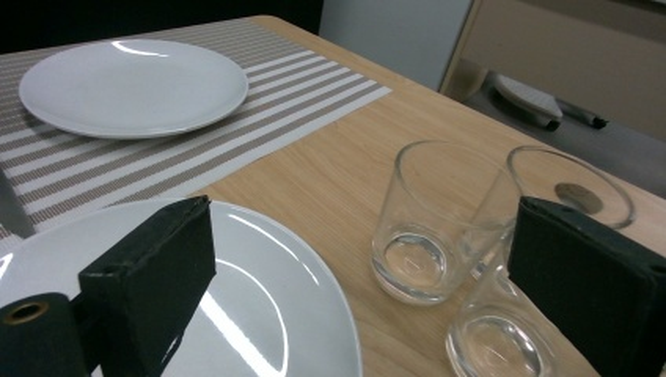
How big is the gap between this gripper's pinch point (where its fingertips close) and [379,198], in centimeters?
18.5

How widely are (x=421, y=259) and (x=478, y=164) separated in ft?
0.240

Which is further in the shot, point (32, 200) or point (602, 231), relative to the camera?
point (32, 200)

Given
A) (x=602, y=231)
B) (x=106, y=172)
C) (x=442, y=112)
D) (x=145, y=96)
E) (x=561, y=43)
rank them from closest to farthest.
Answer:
(x=602, y=231) → (x=106, y=172) → (x=145, y=96) → (x=442, y=112) → (x=561, y=43)

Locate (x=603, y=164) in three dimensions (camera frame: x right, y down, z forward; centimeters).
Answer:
(126.5, -11.3, 157.2)

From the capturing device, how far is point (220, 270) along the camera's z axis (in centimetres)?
20.9

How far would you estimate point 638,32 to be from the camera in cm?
104.3

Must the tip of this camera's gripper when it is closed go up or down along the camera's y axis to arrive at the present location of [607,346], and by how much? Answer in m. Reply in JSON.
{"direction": "down", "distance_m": 0.025}

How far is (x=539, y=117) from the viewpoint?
1.823 meters

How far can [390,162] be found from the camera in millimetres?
335

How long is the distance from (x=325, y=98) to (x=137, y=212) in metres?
0.258

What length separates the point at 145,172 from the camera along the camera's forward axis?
0.273 m

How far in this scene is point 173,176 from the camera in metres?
0.274

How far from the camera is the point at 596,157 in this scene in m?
1.603

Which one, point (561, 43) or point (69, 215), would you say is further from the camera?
point (561, 43)

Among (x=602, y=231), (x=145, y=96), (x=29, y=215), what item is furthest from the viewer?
(x=145, y=96)

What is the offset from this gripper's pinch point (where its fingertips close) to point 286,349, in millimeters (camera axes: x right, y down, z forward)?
(-33, 79, 68)

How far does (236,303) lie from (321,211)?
0.102 meters

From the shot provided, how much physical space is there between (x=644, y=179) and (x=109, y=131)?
202.9 centimetres

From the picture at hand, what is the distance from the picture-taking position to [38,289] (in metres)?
0.179

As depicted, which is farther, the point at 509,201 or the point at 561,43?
the point at 561,43

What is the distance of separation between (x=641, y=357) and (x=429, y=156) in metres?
0.164

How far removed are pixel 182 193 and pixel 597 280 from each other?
0.257 meters

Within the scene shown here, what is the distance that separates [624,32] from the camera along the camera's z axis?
106.2 centimetres

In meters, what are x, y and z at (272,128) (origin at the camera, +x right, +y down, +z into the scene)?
(-0.060, -0.061, 0.346)

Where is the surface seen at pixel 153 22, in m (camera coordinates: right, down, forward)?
(-0.713, -0.661, 1.352)

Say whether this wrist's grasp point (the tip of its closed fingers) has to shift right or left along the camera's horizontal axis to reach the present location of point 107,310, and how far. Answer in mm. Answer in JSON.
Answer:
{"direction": "left", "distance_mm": 47}
